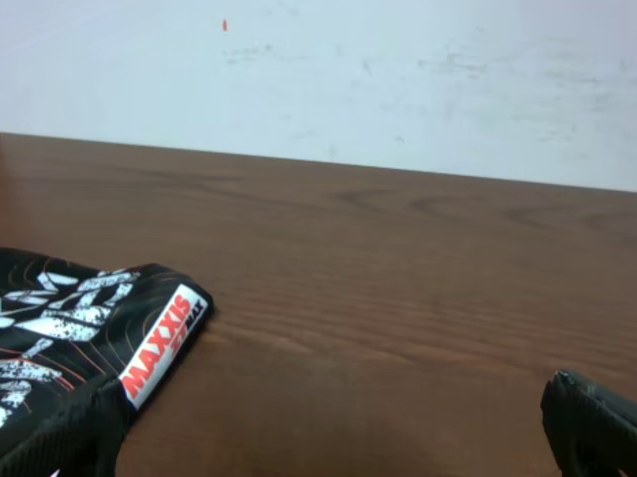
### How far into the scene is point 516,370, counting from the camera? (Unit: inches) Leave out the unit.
12.4

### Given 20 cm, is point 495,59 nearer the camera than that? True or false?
False.

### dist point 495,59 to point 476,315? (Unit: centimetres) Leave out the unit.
33.1

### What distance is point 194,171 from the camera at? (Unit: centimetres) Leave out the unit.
57.7

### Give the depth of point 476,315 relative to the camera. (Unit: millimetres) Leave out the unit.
363

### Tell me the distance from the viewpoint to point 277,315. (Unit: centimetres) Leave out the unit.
35.5

